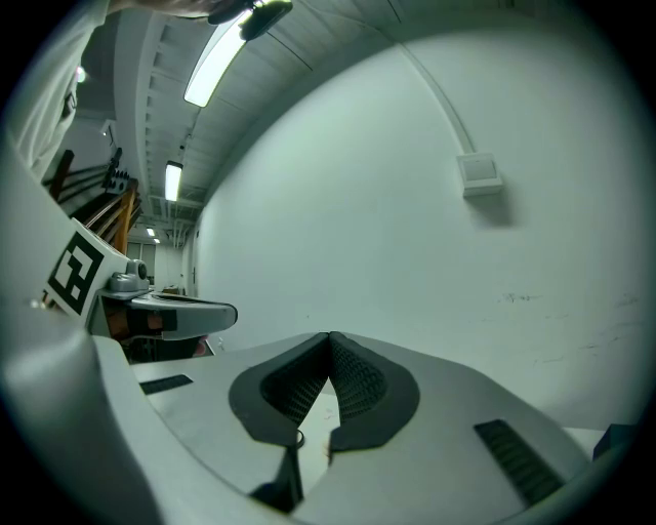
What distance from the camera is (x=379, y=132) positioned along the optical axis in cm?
39.7

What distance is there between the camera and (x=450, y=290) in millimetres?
286

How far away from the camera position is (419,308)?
32.5cm

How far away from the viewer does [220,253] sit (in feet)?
4.075

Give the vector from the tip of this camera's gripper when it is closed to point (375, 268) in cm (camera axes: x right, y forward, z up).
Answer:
(12.9, 29.4, 3.0)

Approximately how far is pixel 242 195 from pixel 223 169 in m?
1.091

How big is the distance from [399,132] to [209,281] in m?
2.043

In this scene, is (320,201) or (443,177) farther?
(320,201)

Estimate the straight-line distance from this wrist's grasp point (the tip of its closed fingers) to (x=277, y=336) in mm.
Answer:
673

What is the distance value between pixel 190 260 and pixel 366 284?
399.1 cm

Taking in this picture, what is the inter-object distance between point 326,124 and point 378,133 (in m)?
0.282

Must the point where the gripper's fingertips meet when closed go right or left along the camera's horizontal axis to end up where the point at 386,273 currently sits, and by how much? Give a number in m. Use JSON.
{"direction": "right", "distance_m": 0.153}

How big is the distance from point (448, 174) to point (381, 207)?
0.188 m

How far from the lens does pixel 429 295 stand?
31.3 cm

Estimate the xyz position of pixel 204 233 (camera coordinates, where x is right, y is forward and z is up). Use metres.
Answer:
(-1.803, 1.881, 0.378)

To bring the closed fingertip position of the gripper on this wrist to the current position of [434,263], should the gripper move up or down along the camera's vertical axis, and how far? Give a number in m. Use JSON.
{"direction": "up", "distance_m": 0.045}

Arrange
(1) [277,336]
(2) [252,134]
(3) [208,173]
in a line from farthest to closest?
(3) [208,173] > (2) [252,134] > (1) [277,336]

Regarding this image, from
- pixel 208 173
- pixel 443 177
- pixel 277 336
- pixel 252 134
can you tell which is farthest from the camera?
pixel 208 173

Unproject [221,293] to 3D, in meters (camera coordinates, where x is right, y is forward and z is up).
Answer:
(-0.937, 1.186, -0.300)

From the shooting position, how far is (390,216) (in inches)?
14.97

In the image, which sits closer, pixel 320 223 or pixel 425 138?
pixel 425 138

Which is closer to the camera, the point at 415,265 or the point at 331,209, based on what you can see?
the point at 415,265

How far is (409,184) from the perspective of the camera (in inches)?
13.75

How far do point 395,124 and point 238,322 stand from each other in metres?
1.327

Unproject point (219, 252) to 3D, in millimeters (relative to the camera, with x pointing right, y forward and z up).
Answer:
(-1009, 1264, 62)

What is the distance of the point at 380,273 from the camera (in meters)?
0.390

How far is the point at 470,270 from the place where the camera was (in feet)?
0.860
